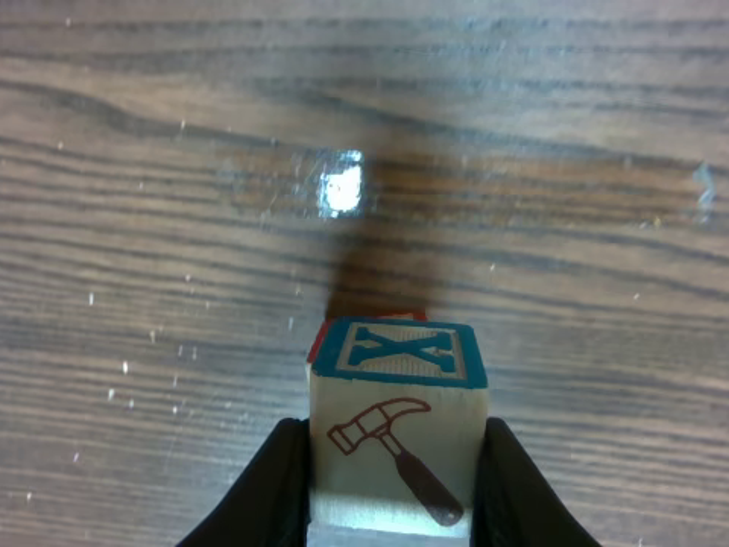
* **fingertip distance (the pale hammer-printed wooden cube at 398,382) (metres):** 0.02
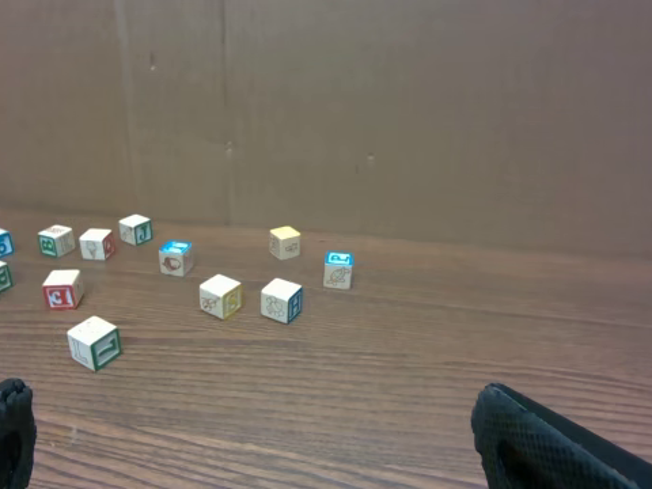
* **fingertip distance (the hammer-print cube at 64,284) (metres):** 0.40
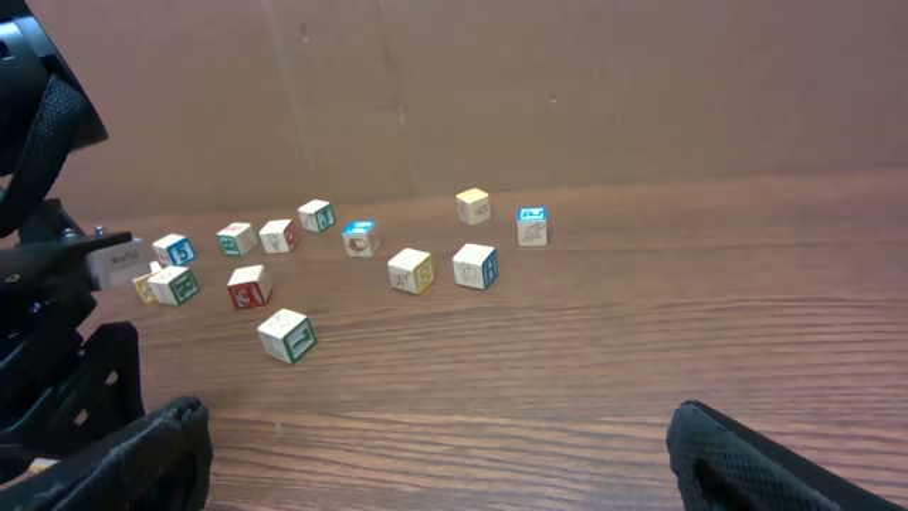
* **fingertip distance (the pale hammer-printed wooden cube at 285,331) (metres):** 0.30
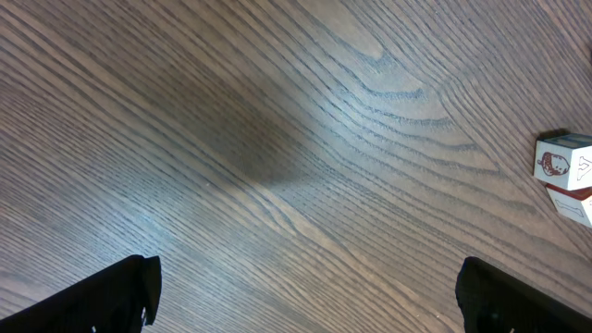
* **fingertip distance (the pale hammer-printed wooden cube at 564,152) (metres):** 0.22
